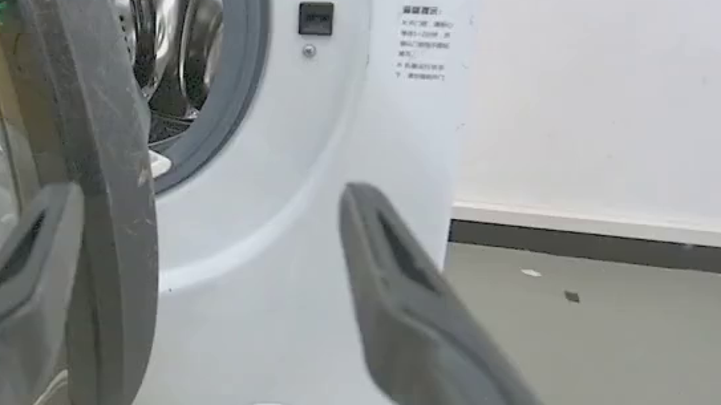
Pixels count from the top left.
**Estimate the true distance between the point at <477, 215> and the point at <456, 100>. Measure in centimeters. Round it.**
63

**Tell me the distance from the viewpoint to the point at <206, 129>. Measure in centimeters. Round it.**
46

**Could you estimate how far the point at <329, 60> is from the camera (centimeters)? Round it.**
43

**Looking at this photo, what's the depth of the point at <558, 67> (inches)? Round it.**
36

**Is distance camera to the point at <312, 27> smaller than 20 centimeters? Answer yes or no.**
No

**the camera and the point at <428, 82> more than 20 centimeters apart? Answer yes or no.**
Yes

